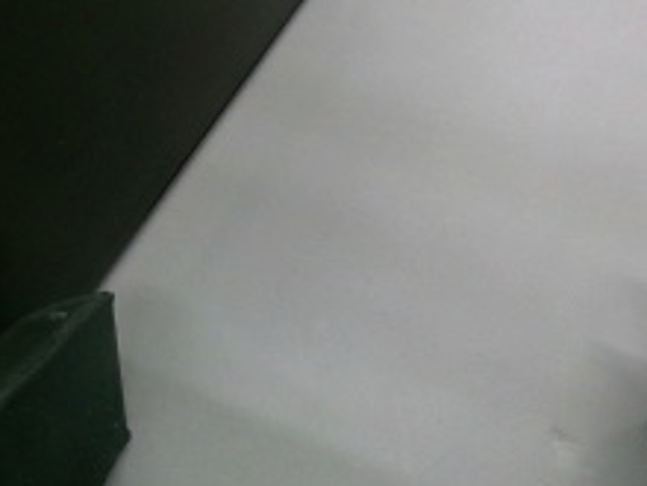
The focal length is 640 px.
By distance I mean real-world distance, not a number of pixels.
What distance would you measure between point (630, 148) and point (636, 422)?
0.237 ft

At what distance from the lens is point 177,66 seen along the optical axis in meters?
0.141

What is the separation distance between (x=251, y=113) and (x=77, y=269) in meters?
0.065

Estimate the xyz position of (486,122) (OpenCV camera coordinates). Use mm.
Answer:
(43, -31, 168)

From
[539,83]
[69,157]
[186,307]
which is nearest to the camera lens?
[69,157]

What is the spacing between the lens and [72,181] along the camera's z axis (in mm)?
121

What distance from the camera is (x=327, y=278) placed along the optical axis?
0.145 metres

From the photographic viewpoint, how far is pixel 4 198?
106 millimetres

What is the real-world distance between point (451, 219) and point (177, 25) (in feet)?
0.244

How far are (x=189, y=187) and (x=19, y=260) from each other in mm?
54

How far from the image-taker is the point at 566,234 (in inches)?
5.85

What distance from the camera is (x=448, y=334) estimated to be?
137 millimetres

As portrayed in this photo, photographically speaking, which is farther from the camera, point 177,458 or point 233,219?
point 233,219

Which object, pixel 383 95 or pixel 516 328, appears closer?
pixel 516 328

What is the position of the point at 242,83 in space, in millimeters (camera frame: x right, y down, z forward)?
(-21, -41, 171)

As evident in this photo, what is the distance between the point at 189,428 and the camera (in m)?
0.128

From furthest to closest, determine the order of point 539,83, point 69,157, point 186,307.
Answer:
point 539,83
point 186,307
point 69,157

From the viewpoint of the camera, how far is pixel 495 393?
0.129m

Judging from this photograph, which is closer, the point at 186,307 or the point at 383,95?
the point at 186,307

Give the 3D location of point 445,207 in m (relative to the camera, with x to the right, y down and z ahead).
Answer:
(0.029, -0.008, 0.154)

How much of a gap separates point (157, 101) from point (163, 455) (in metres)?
0.073

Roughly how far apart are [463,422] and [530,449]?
0.014 meters

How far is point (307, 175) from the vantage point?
6.34 inches
